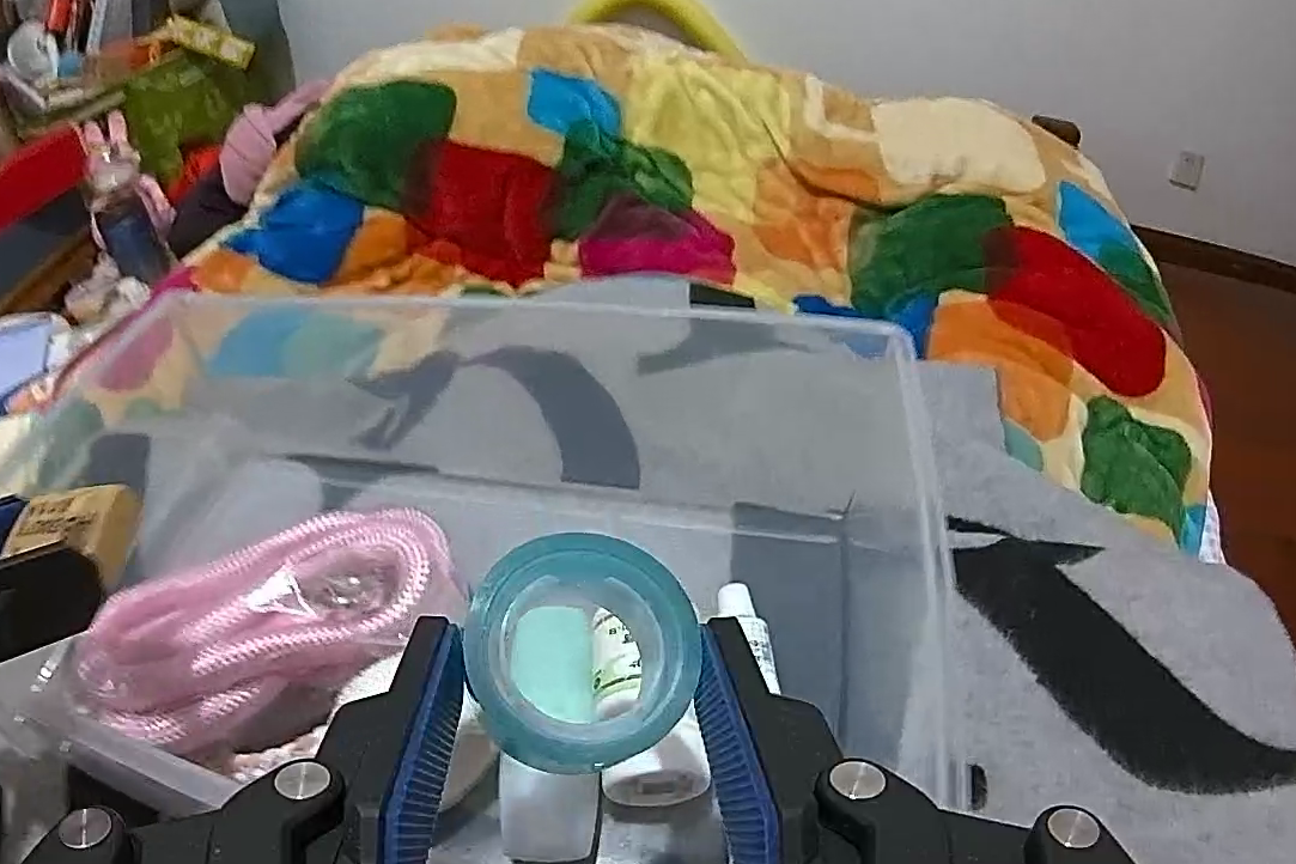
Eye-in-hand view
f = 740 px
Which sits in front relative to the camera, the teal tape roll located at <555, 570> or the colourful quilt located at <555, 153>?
the teal tape roll
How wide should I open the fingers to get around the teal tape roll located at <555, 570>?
approximately 3.6 cm
